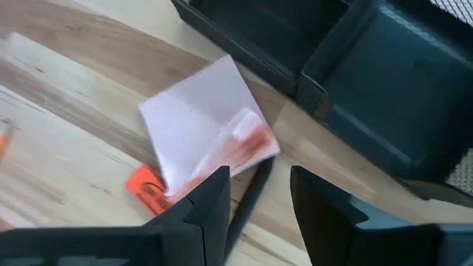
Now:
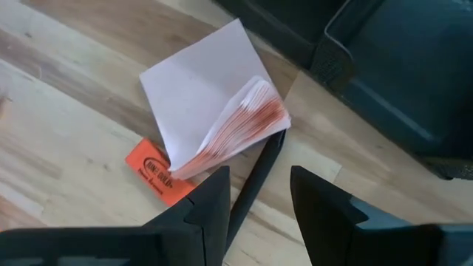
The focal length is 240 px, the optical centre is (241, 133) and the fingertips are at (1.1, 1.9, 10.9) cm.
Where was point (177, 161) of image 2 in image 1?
[173, 185]
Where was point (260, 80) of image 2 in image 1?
[249, 111]
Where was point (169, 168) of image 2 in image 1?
[166, 193]
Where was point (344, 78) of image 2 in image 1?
[324, 110]
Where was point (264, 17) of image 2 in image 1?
[250, 54]
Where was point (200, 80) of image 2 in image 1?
[195, 110]
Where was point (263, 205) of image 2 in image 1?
[256, 227]
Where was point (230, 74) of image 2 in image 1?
[222, 106]
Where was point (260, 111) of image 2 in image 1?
[250, 139]
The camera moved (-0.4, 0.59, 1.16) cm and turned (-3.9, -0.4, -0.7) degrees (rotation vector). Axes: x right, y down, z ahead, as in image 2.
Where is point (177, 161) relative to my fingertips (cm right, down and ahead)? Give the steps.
In image 1: (173, 185)
Lens distortion: small
With the camera's turn undone = (173, 185) rotated by (3.9, 0.4, 0.7) degrees = (175, 167)
Disparity in y = 167 - 161 = 6 px, too small to triangulate
Depth ≈ 13.7 cm
Right of the camera = (x - centre x) × depth / focal length = (177 - 241) × 13.7 / 240 = -3.7 cm
Down from the camera = (y - centre y) × depth / focal length = (161 - 133) × 13.7 / 240 = 1.6 cm
Offset = (right, down, depth) - fingertips = (-3.7, 1.6, 13.7) - (1.1, 1.9, 10.9) = (-4.8, -0.3, 2.8) cm
Between the fingers? no
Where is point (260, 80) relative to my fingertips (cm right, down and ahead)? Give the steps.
In image 1: (249, 111)
Lens distortion: small
With the camera's turn undone = (249, 111) rotated by (3.9, 0.4, 0.7) degrees = (251, 95)
Disparity in y = 95 - 80 = 15 px
Pixels from centre = 95 - 133 = -38 px
Depth = (focal length × move down - pixels from centre × move ahead) / disparity = (240 × 0.59 - (-38) × 1.16) / 15 = (141.6 - (-44.08)) / 15 = 185.68 / 15 = 12.4 cm
Right of the camera = (x - centre x) × depth / focal length = (260 - 241) × 12.4 / 240 = 1.0 cm
Down from the camera = (y - centre y) × depth / focal length = (80 - 133) × 12.4 / 240 = -2.7 cm
Offset = (right, down, depth) - fingertips = (1.0, -2.7, 12.4) - (1.1, 1.9, 10.9) = (-0.1, -4.6, 1.5) cm
Between the fingers? no
